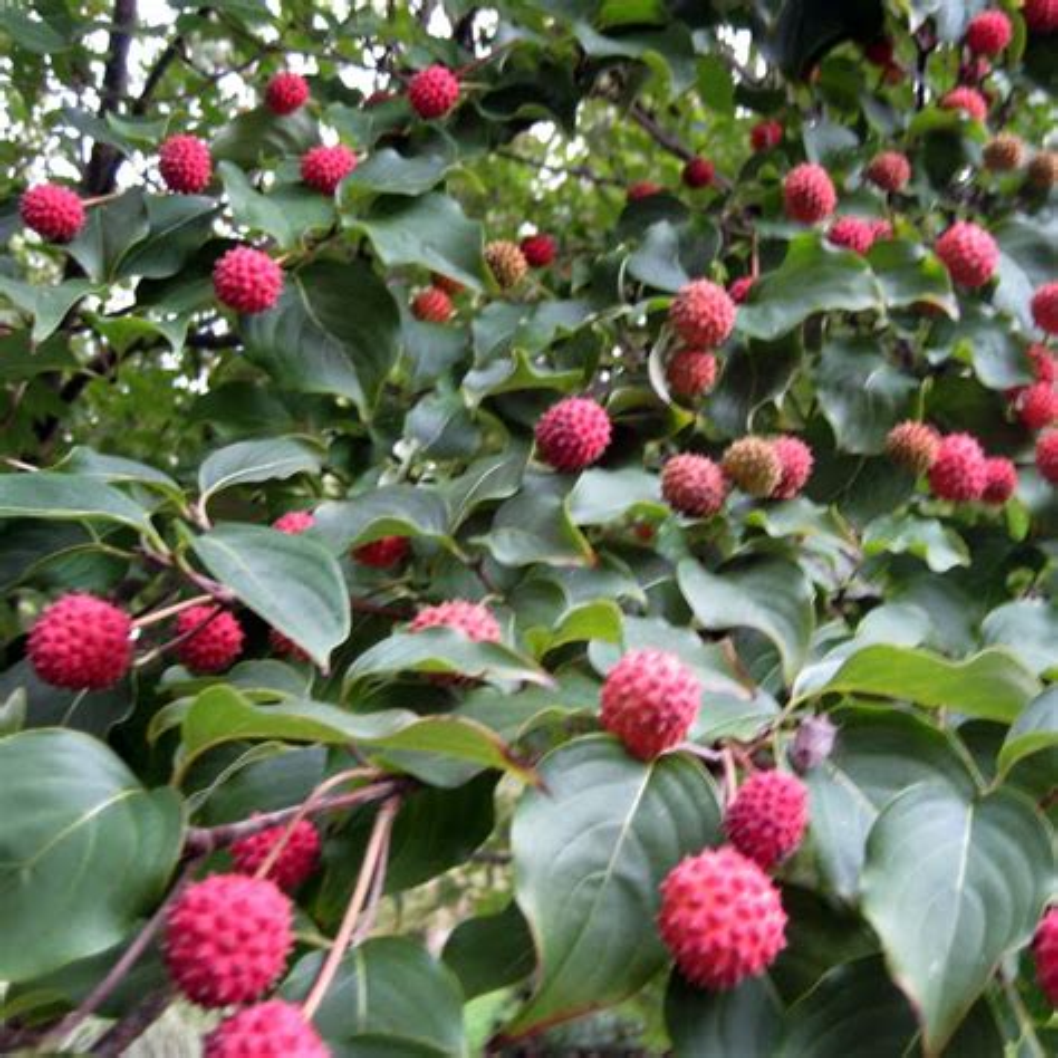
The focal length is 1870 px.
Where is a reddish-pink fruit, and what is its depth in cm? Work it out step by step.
Pixel: (722, 918)
Opposite edges: (706, 849), (737, 983)
Size in pixels = √((737 − 706)² + (983 − 849)²) = 138 px
True size ≈ 2.3 cm
Distance = focal length × true size / size in pixels = 1870 × 2.3 / 138 = 31.2 cm
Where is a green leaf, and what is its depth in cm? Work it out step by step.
Pixel: (601, 869)
Opposite edges: (554, 1021), (632, 760)
Size in pixels = √((632 − 554)² + (1021 − 760)²) = 272 px
True size ≈ 4.8 cm
Distance = focal length × true size / size in pixels = 1870 × 4.8 / 272 = 33.0 cm
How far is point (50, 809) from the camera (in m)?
0.331
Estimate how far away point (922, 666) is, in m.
0.342
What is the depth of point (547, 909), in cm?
32.4
